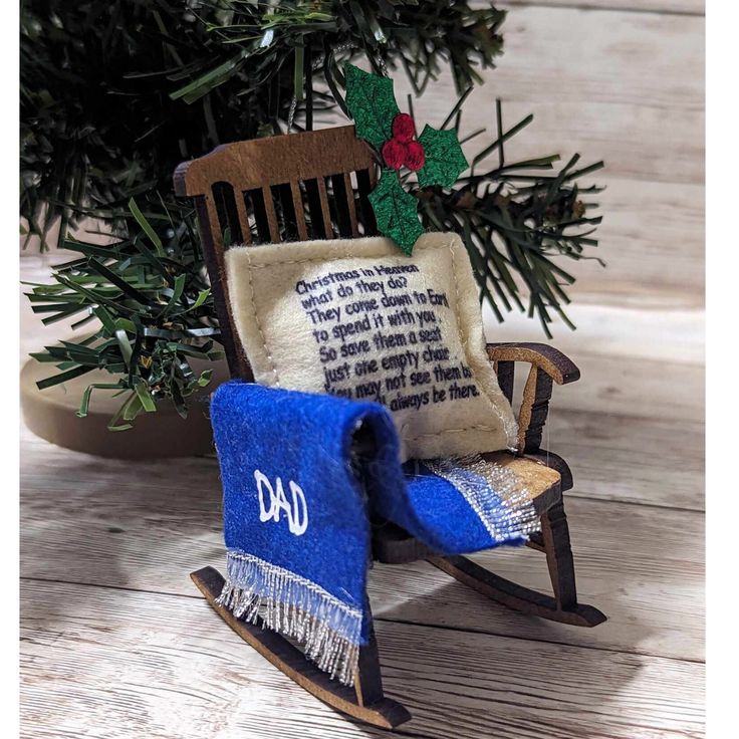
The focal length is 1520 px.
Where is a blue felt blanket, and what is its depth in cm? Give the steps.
Position in the image: (334, 511)
Opposite edges: (223, 502), (536, 526)
Size in the image = √((536 − 223)² + (526 − 502)²) = 314 px
Actual size ≈ 5.4 cm
Depth = focal length × actual size / size in the image = 1520 × 5.4 / 314 = 26.1 cm
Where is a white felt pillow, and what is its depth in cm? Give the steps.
Position in the image: (377, 333)
Opposite edges: (226, 255), (515, 422)
Size in the image = √((515 − 226)² + (422 − 255)²) = 334 px
Actual size ≈ 6.1 cm
Depth = focal length × actual size / size in the image = 1520 × 6.1 / 334 = 27.8 cm
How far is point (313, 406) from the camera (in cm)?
24.9
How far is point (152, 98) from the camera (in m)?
0.31
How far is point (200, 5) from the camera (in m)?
0.30
